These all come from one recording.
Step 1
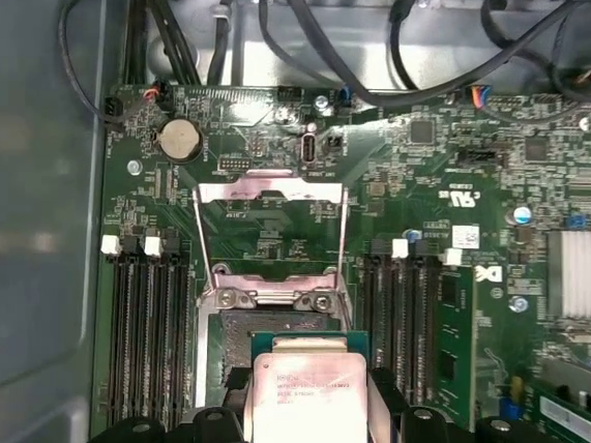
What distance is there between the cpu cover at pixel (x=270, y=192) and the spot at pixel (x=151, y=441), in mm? 128
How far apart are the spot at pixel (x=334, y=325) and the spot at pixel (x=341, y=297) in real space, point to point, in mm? 14
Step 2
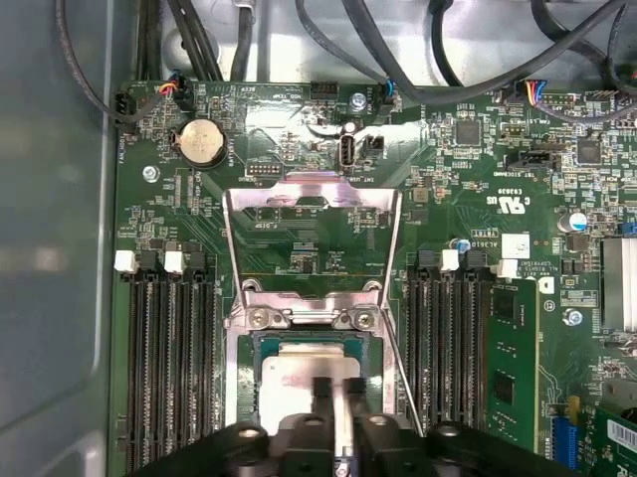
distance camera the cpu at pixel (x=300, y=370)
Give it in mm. 165
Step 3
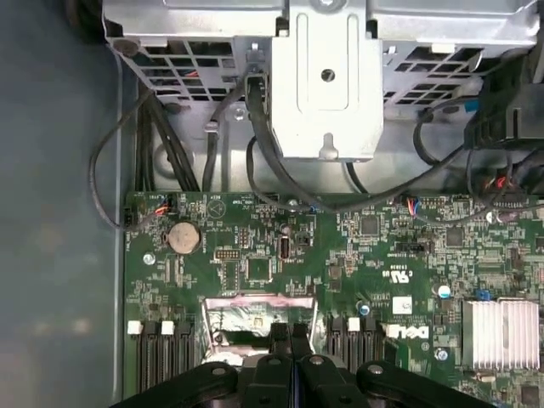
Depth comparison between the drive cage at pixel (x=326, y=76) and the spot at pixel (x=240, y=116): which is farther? spot at pixel (x=240, y=116)
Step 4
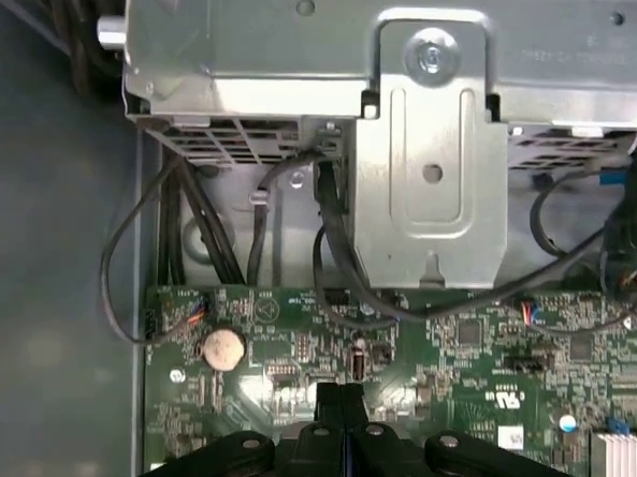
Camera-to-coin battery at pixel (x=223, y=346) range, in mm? 206
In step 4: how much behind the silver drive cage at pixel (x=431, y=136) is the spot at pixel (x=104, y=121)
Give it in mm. 35
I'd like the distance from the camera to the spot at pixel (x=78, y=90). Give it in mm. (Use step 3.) 168
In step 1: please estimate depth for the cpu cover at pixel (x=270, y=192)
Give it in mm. 205
